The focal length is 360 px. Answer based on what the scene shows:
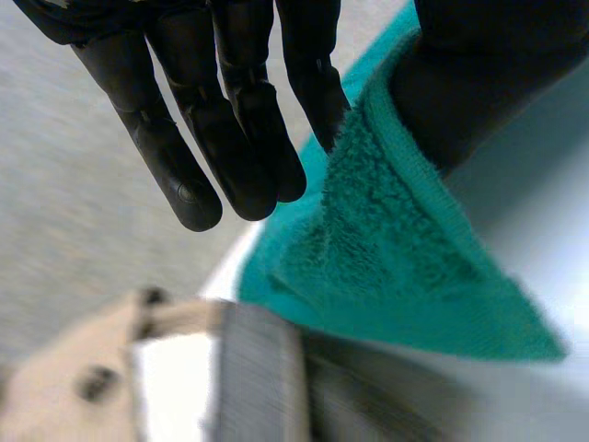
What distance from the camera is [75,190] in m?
0.496

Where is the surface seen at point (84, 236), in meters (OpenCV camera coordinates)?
(-0.298, 0.017, 0.506)

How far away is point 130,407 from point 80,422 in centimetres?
3.3

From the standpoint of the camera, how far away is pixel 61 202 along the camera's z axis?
49.3cm

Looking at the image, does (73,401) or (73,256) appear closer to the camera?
(73,401)

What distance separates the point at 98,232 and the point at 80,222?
0.027 meters

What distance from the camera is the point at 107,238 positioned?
0.516 metres

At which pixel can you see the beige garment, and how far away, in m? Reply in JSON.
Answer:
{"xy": [84, 378], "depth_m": 0.212}

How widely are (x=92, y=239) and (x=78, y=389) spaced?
351mm

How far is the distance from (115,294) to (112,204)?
131 mm

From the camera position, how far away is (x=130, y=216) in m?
0.523

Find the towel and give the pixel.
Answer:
[405,267]

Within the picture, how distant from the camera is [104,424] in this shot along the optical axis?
7.19 inches

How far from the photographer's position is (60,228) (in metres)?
0.496

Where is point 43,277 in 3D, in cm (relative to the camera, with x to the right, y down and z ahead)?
(-34.9, 7.4, 49.6)

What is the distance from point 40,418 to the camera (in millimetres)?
202

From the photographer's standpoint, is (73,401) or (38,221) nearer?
(73,401)

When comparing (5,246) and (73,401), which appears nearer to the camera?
(73,401)

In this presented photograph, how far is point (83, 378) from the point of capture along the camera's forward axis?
0.695 ft
